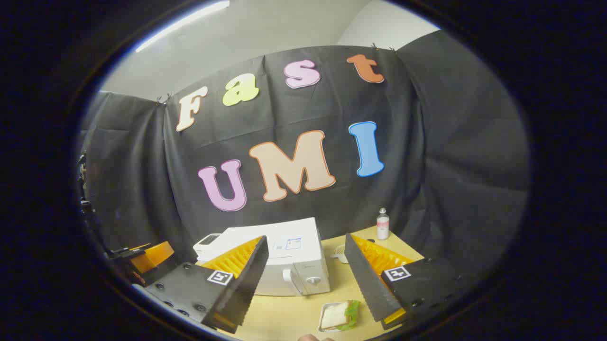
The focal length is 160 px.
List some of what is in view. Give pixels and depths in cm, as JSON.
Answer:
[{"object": "microwave", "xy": [296, 246], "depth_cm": 40.0}, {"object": "knob", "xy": [313, 280], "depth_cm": 32.8}, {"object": "small bottle", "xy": [382, 223], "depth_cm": 58.0}]

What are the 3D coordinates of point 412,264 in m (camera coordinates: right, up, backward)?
(0.073, -0.067, -0.062)

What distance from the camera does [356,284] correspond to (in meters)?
0.382

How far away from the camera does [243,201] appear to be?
2.400 ft

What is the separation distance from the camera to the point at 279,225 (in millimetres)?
565

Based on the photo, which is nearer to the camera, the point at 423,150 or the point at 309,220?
the point at 309,220

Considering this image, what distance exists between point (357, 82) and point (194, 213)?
128.8 centimetres

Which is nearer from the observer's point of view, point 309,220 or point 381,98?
point 309,220

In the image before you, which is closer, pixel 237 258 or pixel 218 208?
pixel 237 258

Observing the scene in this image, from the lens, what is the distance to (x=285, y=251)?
14.95 inches

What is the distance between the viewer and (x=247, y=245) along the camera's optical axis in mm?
117

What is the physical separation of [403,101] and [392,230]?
87.0 cm

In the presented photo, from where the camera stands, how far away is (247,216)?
744 millimetres

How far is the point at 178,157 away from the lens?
27.27 inches

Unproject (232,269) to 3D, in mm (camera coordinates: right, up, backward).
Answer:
(-48, -74, -78)

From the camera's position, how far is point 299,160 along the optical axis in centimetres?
69.2

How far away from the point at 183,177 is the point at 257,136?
1.807 ft

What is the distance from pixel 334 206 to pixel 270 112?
1.998 ft
